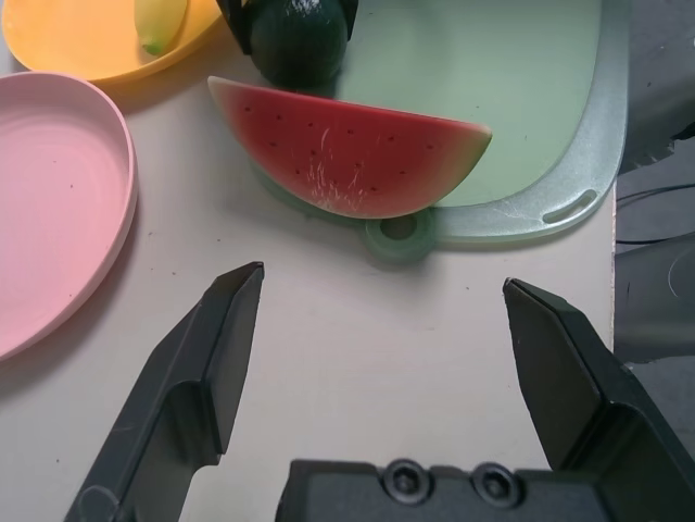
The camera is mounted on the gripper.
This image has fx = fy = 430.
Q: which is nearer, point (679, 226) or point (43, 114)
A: Point (43, 114)
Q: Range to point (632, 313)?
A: Approx. 34.4 centimetres
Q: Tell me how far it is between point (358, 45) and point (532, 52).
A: Approx. 10.5 centimetres
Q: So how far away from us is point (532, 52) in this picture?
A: Approx. 24.5 centimetres
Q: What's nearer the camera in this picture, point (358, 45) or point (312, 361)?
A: Point (312, 361)
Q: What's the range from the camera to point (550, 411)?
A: Approx. 9.7 centimetres
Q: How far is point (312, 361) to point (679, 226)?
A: Approx. 110.1 centimetres
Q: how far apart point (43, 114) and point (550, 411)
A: Approx. 34.8 centimetres
